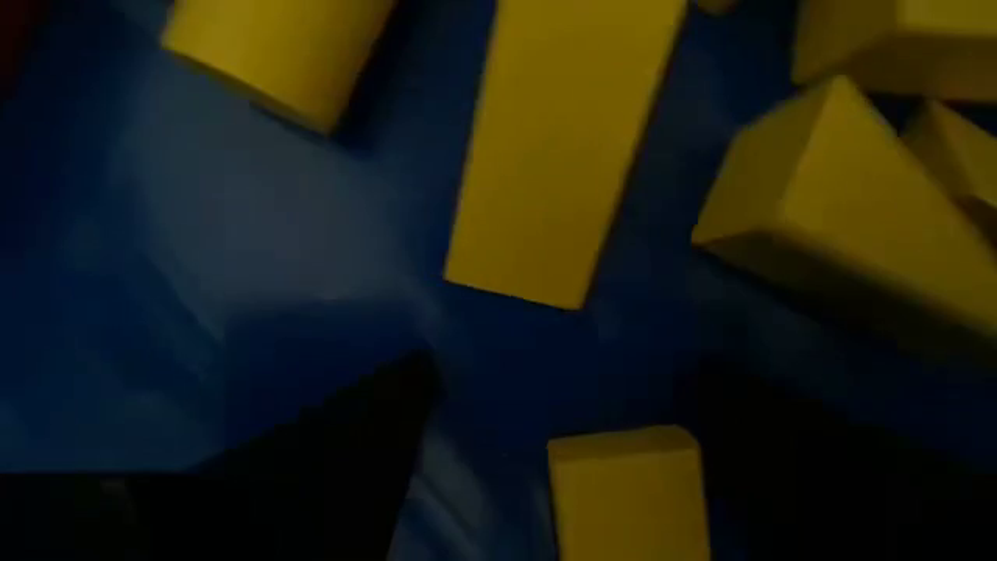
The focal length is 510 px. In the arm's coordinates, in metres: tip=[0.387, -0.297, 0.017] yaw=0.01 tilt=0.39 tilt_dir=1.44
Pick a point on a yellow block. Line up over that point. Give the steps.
Yellow block: at (631, 483)
Spot straight below the gripper: (551, 367)
Error right in the picture ≈ 0.012 m
Error up in the picture ≈ -0.018 m
Picture right, in the arm's axes = (cos(yaw), sin(yaw)) = (cos(0.01), sin(0.01)) = (1.000, 0.010)
Picture up, in the arm's axes = (-sin(yaw), cos(yaw)) = (-0.010, 1.000)
Move = error right × picture right + error up × picture up = 0.012 × (1.000, 0.010) + (-0.018) × (-0.010, 1.000) = (0.012, -0.018) m
Target = tip + move = (0.387, -0.297) + (0.012, -0.018) = (0.399, -0.315) m
Length of the move = √(0.012² + (-0.018)²) = 0.022 m
Lined up to begin with (within 0.02 m)? 0.022 ≥ 0.02, so no
